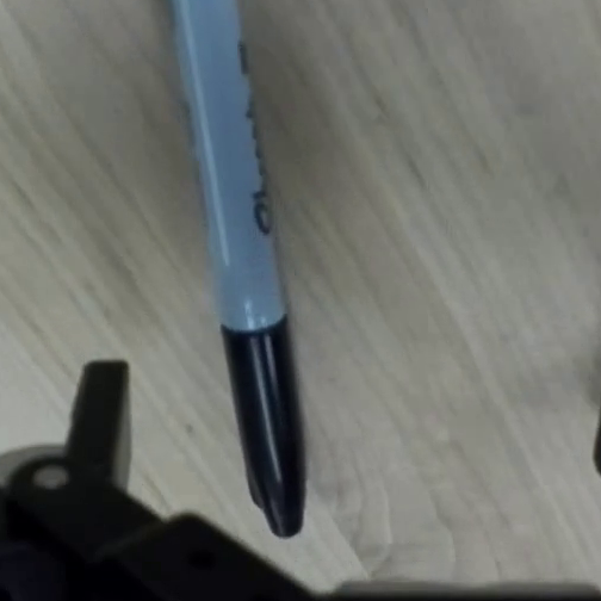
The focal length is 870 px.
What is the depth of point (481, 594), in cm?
9.6
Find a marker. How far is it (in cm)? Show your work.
Position in the image: (260, 311)
Edge pixels: (205, 208), (267, 198)
Apparent span = sqrt((267 - 205)^2 + (208 - 198)^2) = 63 px
Actual span ≈ 1.1 cm
Depth = focal length * actual span / apparent span = 870 * 1.1 / 63 = 15.2 cm
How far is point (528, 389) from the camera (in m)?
0.173
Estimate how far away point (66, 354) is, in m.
0.188
